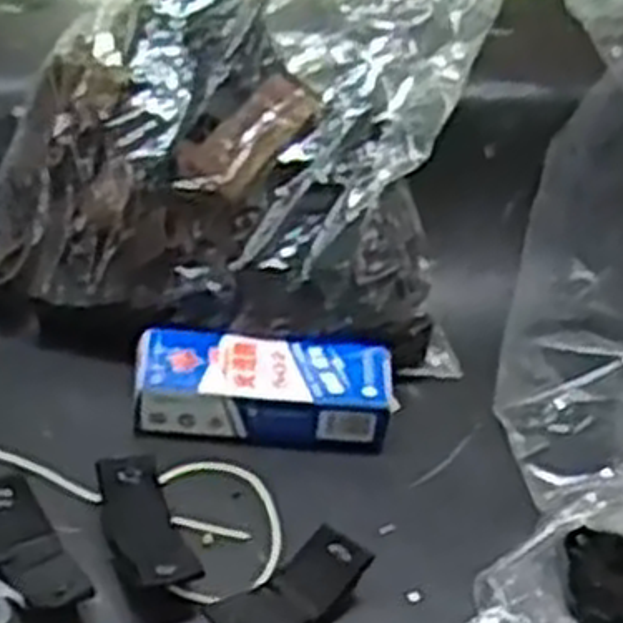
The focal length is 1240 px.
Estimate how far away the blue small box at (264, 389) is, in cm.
52.6
